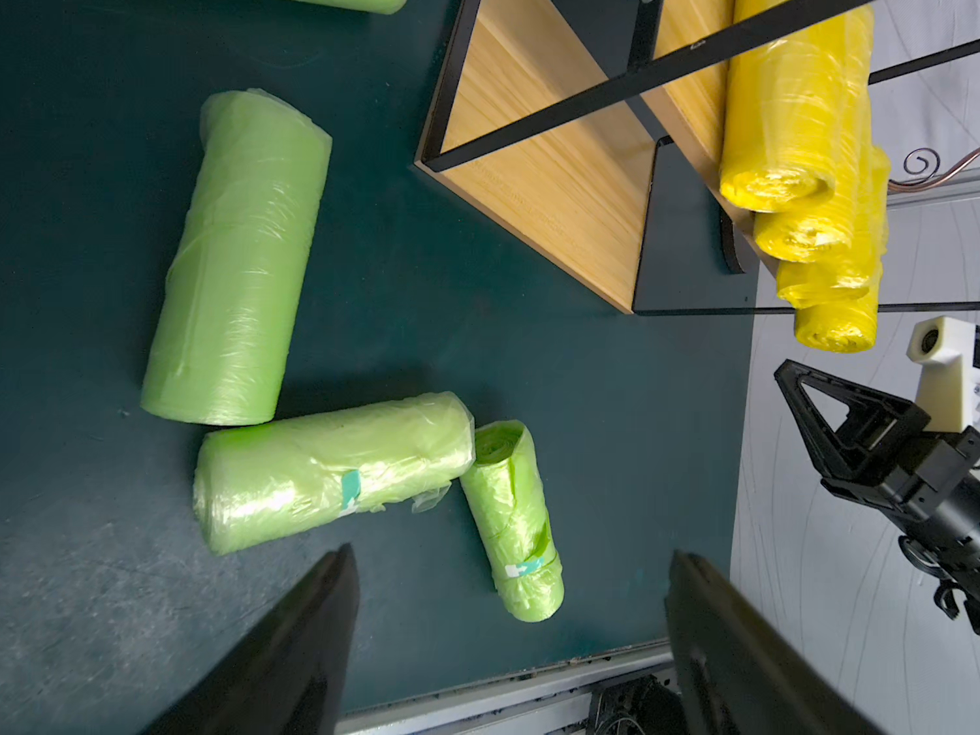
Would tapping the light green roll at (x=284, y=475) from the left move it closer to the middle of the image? yes
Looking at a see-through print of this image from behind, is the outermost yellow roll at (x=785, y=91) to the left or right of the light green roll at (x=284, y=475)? left
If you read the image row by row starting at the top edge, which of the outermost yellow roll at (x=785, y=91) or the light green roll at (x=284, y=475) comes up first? the outermost yellow roll
